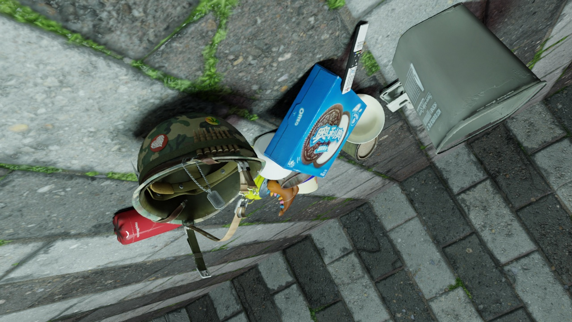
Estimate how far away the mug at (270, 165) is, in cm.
92.1
